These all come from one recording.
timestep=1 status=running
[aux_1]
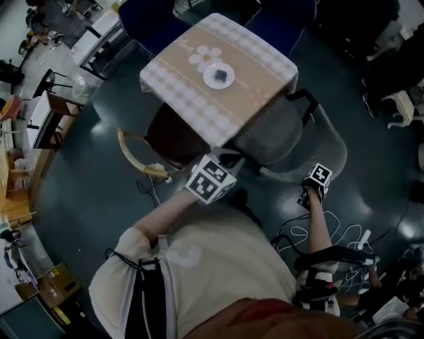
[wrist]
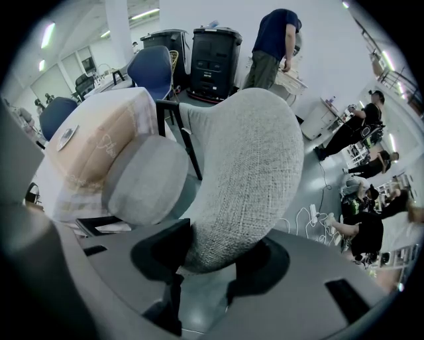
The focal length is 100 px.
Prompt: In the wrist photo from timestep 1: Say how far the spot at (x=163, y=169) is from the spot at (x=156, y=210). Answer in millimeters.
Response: The distance is about 164 mm.

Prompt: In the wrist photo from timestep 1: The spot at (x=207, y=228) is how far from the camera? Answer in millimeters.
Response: It's roughly 79 mm from the lens.

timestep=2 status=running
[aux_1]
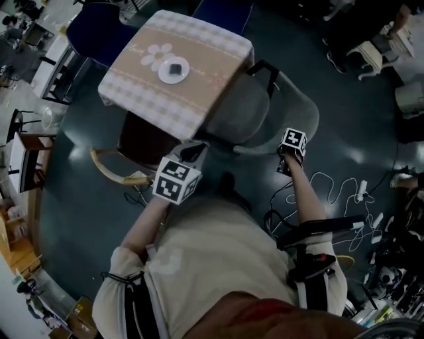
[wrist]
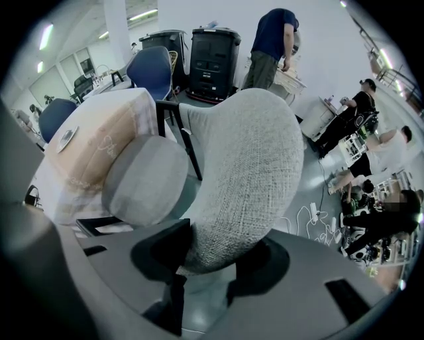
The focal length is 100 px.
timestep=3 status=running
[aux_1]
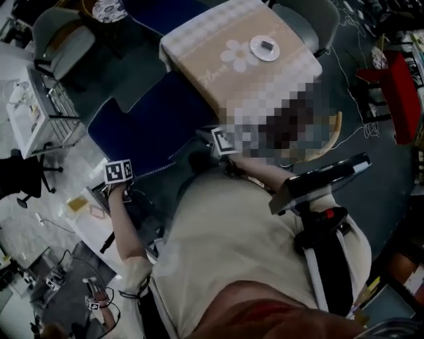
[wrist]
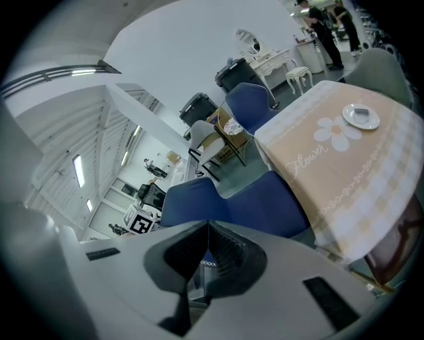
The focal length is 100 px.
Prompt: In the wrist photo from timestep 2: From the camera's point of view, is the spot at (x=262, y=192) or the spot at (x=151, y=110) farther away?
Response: The farther one is the spot at (x=151, y=110).

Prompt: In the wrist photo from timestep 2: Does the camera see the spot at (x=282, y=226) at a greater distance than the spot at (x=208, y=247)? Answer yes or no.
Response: Yes

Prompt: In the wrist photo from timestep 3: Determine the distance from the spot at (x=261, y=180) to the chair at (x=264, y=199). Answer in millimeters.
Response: Estimated: 124 mm.

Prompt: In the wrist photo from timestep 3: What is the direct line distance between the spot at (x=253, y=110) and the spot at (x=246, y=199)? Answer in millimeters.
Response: approx 824 mm

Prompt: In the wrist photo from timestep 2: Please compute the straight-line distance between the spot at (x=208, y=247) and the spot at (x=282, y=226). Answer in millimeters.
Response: 1049 mm or so.

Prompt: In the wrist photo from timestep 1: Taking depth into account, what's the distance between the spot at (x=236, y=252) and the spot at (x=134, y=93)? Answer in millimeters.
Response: Estimated: 540 mm.

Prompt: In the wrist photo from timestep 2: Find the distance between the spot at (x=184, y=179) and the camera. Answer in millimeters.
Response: 387 mm from the camera.

